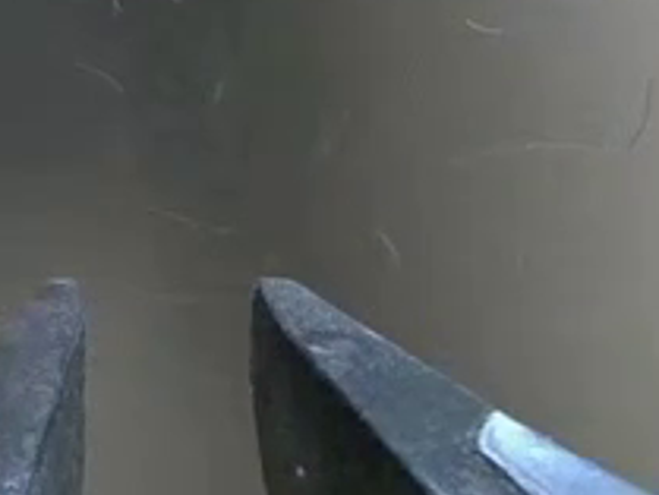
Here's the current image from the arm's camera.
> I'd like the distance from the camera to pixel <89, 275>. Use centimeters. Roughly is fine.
30 centimeters
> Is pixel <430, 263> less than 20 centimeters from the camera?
No
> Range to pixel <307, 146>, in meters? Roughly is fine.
0.33 meters
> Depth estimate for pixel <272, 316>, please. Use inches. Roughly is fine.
4 inches
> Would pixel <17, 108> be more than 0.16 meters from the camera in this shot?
Yes
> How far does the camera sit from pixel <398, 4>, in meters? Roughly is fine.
0.33 meters
